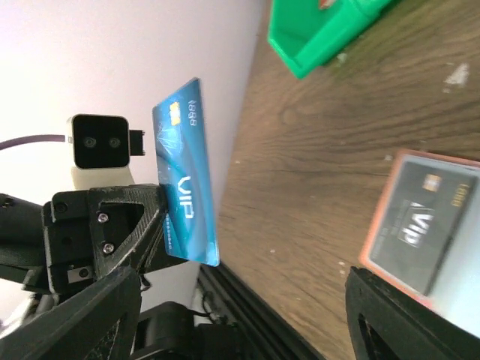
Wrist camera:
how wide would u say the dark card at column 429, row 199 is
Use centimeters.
5.4 centimeters
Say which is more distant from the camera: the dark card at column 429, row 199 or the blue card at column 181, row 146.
The dark card
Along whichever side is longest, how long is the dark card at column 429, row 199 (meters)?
0.086 meters
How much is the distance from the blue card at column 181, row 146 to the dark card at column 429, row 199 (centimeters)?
17.8 centimeters
